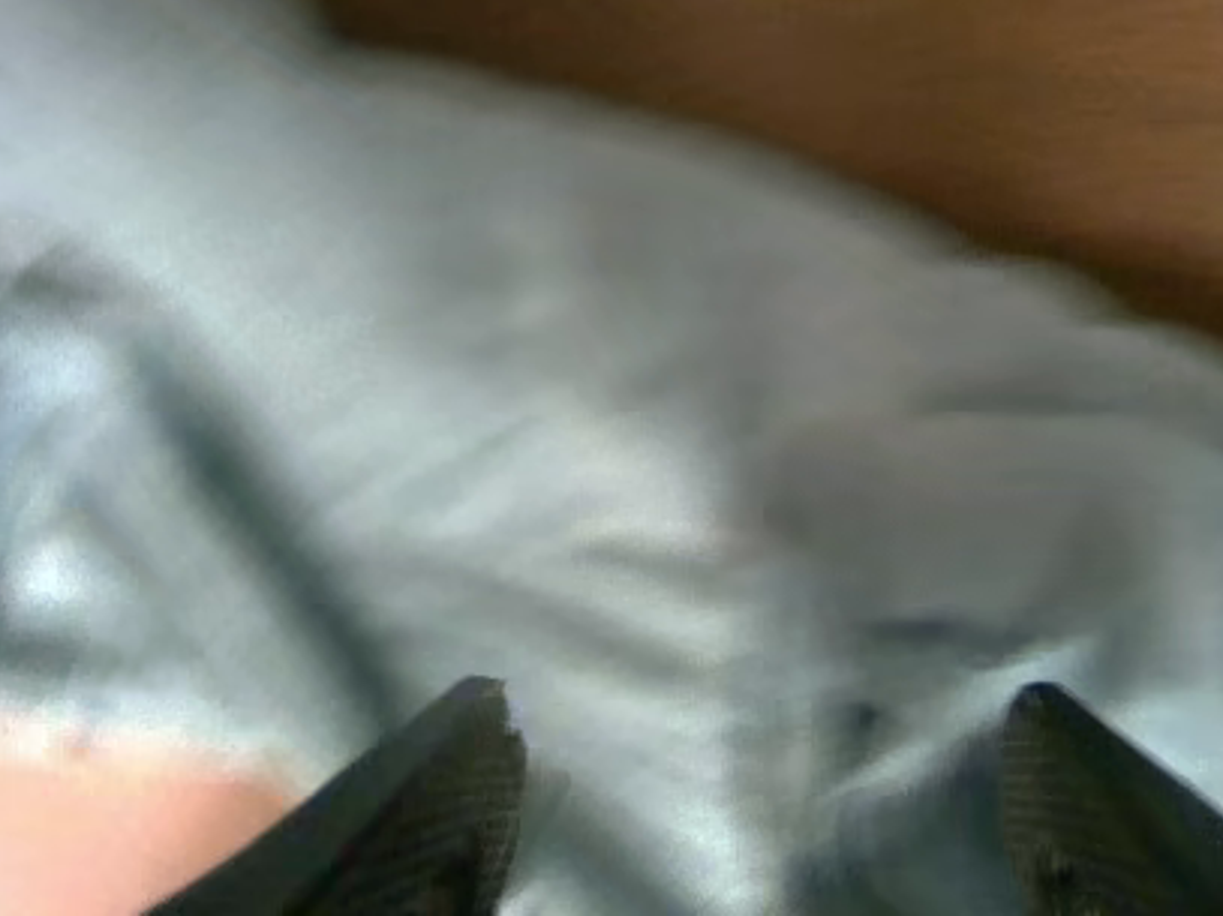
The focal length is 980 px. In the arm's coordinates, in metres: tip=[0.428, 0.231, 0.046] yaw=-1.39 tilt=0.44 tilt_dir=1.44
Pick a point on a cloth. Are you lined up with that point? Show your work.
Cloth: pixel (746, 467)
Going straight down, the gripper lands at: (899, 523)
Error right in the image ≈ -0.022 m
Error up in the image ≈ 0.005 m
Image right, in the arm's axes = (cos(yaw), sin(yaw)) = (cos(-1.39), sin(-1.39)) = (0.180, -0.984)
Image up, in the arm's axes = (-sin(yaw), cos(yaw)) = (0.984, 0.180)
Move = error right * image right + error up * image up = -0.022 * (0.180, -0.984) + 0.005 * (0.984, 0.180) = (0.001, 0.023) m
New position = tip + move = (0.428, 0.231) + (0.001, 0.023) = (0.429, 0.254) m
Distance to move = sqrt(0.001^2 + 0.023^2) = 0.023 m
Lined up (within 0.02 m)? 0.023 >= 0.02, so no
